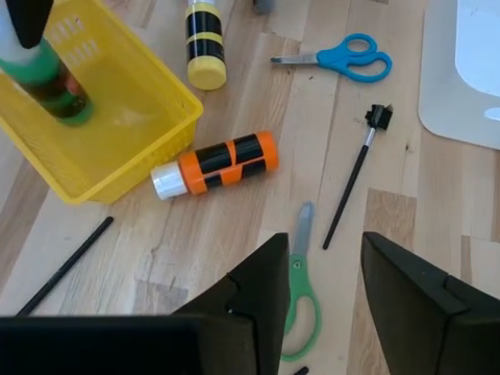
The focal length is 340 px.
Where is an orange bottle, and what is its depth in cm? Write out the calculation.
Position in the image: (211, 167)
Opposite edges: (155, 184), (276, 149)
Apparent size = √((276 - 155)² + (184 - 149)²) = 126 px
Physical size ≈ 9.7 cm
Depth = focal length · physical size / apparent size = 340 · 9.7 / 126 = 26.2 cm
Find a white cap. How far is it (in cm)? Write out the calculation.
Position in the image: (166, 173)
Opposite edges: (163, 165), (173, 196)
Apparent size = √((173 - 163)² + (196 - 165)²) = 33 px
Physical size ≈ 2.6 cm
Depth = focal length · physical size / apparent size = 340 · 2.6 / 33 = 26.8 cm
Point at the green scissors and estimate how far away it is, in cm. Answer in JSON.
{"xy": [300, 284], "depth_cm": 27.0}
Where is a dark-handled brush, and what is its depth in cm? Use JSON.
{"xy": [378, 116], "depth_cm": 32.5}
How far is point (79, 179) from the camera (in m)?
0.273
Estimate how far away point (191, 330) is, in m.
0.034
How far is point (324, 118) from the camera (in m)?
0.324
